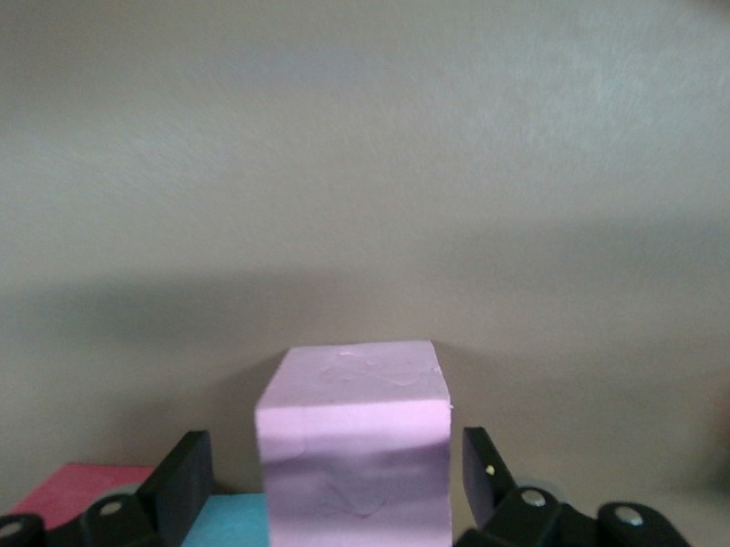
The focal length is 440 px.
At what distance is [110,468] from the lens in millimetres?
213

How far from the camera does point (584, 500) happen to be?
0.21 m

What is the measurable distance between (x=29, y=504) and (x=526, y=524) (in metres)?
0.21

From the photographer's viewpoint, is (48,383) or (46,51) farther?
(48,383)

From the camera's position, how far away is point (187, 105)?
18.4 cm

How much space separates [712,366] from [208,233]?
0.23 m

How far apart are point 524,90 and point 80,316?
8.61 inches

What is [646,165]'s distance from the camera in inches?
7.22

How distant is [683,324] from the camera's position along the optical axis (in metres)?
0.19

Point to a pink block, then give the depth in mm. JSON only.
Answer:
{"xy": [353, 440], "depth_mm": 135}

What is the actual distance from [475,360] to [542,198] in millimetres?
77

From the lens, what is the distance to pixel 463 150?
0.605 feet

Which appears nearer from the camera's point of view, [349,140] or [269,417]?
[269,417]

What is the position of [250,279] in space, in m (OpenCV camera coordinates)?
(-0.052, 0.002, 0.196)

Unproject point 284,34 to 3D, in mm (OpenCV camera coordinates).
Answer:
(-34, -98, 178)

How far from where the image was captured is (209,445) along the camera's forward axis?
14.7cm

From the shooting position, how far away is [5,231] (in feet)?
0.64

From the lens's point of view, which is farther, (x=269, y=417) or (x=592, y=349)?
(x=592, y=349)
